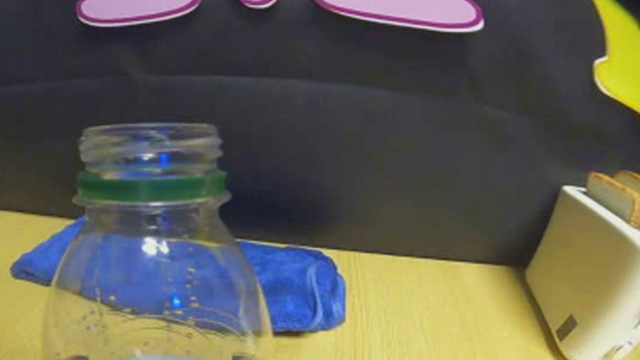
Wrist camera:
Camera distance of pixel (431, 80)? 33.9 cm
Camera-wise, pixel (378, 6) or pixel (296, 262), which is closer? pixel (378, 6)
For this image, determine the depth of pixel (211, 290). 8.6 cm
For this image, determine the depth of pixel (121, 50). 31.1 cm
Work out how far pixel (213, 231) is from the camera's viewpoint. 9.2 cm
Estimate the distance between the camera and pixel (302, 222). 43.3 cm
Please determine how far apart pixel (302, 222) and pixel (431, 80) are. 22.6 cm
